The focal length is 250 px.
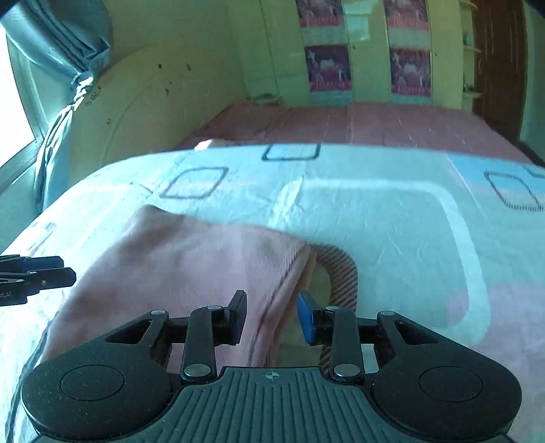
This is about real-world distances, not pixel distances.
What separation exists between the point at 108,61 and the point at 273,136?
970 mm

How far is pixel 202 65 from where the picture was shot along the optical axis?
1428 mm

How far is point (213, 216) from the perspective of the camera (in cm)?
34.4

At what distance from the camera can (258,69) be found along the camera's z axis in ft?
6.691

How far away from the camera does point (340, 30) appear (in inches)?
63.19

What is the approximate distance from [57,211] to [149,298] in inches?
19.69

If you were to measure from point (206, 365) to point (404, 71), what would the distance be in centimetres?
250.4

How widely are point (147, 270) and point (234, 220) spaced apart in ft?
0.436

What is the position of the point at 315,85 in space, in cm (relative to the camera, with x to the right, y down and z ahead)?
(38.5, -139.0, 202.9)

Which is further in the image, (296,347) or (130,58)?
(130,58)

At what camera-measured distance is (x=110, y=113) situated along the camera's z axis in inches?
33.04

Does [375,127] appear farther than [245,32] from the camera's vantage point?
No

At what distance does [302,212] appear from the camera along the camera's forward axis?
32.2 centimetres

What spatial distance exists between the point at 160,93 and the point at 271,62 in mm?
1339

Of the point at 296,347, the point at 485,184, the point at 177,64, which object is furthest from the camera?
the point at 177,64

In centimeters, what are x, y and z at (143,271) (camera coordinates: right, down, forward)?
(-13.3, 3.6, 23.3)

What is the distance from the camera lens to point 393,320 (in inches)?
3.20

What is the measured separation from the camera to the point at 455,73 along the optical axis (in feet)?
4.965

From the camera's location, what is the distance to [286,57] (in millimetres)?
1897

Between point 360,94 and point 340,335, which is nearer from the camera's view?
point 340,335

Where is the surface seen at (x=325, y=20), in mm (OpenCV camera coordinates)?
(441, -1847, 1571)

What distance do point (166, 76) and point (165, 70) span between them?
4.0 centimetres

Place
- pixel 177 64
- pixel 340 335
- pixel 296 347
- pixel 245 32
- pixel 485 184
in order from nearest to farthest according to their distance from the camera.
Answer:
pixel 340 335
pixel 296 347
pixel 485 184
pixel 177 64
pixel 245 32
